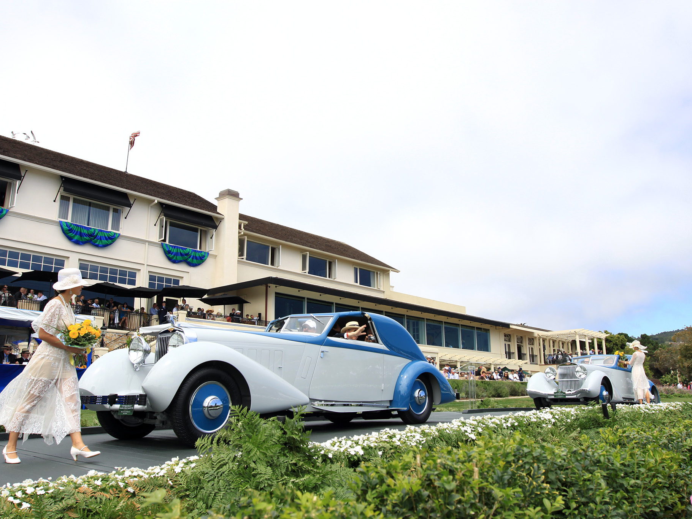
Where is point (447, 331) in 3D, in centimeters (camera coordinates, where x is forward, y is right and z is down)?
(4004, 809, 572)

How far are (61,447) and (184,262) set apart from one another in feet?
71.0

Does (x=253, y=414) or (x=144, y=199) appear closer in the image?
(x=253, y=414)

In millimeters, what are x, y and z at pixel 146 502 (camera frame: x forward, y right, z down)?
(1741, -679, 828)

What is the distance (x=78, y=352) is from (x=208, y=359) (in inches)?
52.3

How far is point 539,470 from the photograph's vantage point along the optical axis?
2416 millimetres

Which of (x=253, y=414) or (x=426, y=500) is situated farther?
(x=253, y=414)

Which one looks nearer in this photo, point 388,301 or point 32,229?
point 32,229

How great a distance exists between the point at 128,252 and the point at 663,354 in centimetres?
6540

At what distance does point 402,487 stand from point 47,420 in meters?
4.59

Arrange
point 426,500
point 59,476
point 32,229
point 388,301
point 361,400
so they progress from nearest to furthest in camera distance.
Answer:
point 426,500 < point 59,476 < point 361,400 < point 32,229 < point 388,301

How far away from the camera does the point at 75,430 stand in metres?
5.16

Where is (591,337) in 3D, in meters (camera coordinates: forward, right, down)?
(51.80, 25.40, 8.06)

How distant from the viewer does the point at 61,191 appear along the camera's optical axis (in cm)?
2369

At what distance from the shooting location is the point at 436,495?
204cm

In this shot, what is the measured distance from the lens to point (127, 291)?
72.5 feet

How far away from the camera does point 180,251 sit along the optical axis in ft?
89.0

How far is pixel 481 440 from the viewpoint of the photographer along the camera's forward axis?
2802 mm

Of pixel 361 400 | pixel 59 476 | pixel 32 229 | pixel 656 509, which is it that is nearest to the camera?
pixel 656 509

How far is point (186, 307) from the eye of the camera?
24.8 metres

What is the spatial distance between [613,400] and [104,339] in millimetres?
17288

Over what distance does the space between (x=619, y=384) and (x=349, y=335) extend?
9.59 meters

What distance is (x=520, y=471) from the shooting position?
239 cm
